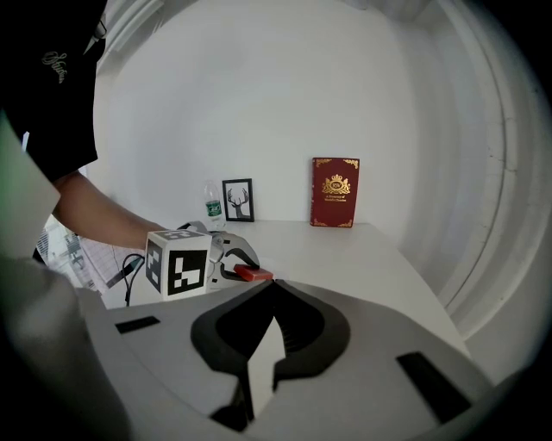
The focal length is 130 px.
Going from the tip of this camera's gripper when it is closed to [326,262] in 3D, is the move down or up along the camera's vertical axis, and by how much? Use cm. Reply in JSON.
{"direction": "down", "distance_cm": 6.5}

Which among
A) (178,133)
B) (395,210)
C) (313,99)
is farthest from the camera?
(178,133)

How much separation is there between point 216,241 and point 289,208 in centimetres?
41.5

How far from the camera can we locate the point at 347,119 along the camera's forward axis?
393mm

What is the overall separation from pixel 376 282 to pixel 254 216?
51.7 centimetres

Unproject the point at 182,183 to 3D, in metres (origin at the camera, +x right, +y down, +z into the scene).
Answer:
(-0.541, -0.190, 0.631)

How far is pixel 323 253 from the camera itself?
0.355m

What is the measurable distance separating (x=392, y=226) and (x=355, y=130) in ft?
1.485

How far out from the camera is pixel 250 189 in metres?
0.565

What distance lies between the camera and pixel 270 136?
1.562 ft

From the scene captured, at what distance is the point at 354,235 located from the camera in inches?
17.20

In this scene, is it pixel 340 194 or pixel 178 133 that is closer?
pixel 340 194

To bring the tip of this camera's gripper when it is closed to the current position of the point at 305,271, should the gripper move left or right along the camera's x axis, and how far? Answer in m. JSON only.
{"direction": "right", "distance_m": 0.074}

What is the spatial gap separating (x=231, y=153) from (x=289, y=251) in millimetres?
478

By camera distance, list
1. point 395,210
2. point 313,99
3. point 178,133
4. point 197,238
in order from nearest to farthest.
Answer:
point 197,238, point 313,99, point 395,210, point 178,133

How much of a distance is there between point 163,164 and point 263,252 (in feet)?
2.683

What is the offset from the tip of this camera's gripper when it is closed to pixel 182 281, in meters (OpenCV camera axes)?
(-0.105, 0.022, 0.017)

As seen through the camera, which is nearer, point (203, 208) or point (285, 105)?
point (285, 105)

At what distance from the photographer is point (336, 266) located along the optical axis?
300 mm

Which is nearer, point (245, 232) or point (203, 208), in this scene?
point (245, 232)

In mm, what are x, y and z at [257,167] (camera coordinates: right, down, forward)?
(-87, -213, 532)

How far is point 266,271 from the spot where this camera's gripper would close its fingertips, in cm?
16.1

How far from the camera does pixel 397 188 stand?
0.435 metres

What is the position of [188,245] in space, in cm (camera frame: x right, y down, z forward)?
(-10.4, 3.4, 13.2)

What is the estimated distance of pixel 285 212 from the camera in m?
0.578

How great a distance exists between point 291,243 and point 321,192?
0.226 m

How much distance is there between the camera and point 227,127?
48.6 cm
